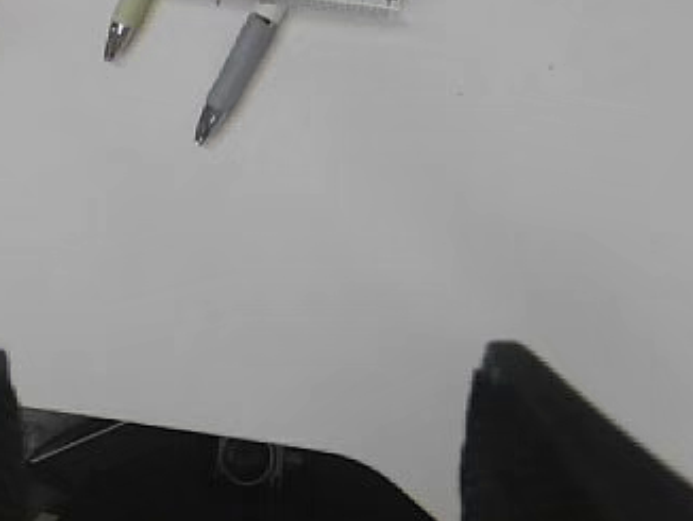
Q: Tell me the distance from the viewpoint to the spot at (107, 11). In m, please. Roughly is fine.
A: Maybe 0.42 m.
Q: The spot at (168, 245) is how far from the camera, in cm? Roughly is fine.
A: About 41 cm.
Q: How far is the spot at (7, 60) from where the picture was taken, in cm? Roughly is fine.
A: Maybe 43 cm.
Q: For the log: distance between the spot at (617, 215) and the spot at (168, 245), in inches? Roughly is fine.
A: Roughly 7 in.
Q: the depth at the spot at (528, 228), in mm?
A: The depth is 384 mm.
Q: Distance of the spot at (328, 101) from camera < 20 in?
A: Yes
